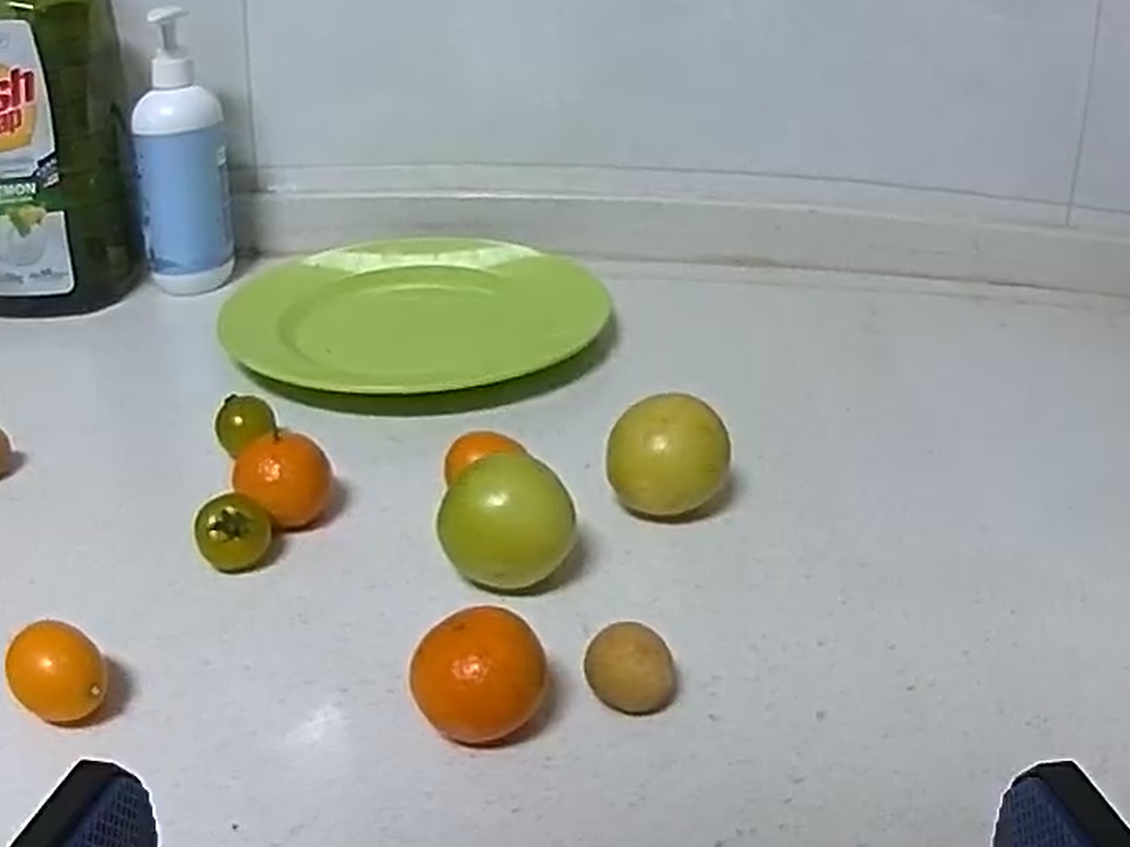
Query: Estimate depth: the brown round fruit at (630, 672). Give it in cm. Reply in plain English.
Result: From the viewpoint of this photo, the brown round fruit at (630, 672) is 31.6cm away.
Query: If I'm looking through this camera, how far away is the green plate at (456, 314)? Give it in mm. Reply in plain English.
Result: The estimated depth of the green plate at (456, 314) from the camera is 595mm.
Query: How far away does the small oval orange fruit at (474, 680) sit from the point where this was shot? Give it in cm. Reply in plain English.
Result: The range from the camera to the small oval orange fruit at (474, 680) is 29.6cm.
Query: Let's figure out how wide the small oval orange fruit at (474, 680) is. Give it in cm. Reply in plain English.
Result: From the image, the width of the small oval orange fruit at (474, 680) is estimated at 4.1cm.
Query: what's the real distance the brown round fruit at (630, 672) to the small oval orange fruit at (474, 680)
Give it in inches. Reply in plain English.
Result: Measured point to point, the brown round fruit at (630, 672) and the small oval orange fruit at (474, 680) are 2.0in apart.
